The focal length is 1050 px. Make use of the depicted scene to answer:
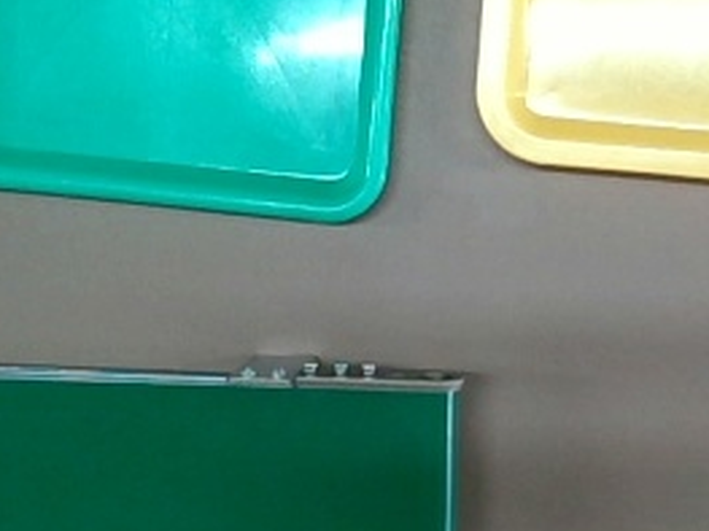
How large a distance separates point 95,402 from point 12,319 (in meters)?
0.11

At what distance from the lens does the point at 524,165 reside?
0.55 meters

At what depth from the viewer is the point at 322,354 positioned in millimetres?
584

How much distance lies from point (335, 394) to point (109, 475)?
121mm

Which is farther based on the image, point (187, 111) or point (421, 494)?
point (187, 111)

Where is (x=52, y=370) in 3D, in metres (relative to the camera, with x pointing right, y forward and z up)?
(-0.151, 0.554, -0.054)

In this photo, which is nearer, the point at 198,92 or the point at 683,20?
the point at 683,20

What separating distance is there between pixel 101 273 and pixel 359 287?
14.4 cm

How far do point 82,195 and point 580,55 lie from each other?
275 mm

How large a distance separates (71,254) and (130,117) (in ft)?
0.27

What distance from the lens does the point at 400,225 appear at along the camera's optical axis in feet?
1.87

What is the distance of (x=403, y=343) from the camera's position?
575 millimetres

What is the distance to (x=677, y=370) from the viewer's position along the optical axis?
21.68 inches

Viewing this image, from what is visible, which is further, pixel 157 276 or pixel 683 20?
pixel 157 276

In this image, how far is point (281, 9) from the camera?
22.37 inches

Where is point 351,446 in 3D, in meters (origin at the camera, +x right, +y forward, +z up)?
(0.000, 0.517, -0.089)

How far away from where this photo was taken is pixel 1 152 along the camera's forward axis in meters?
0.60

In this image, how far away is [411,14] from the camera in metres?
0.56

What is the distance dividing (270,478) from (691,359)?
231mm

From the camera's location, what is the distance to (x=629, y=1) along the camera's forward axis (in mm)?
535

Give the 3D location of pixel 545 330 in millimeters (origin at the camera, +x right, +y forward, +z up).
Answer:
(105, 561, -35)
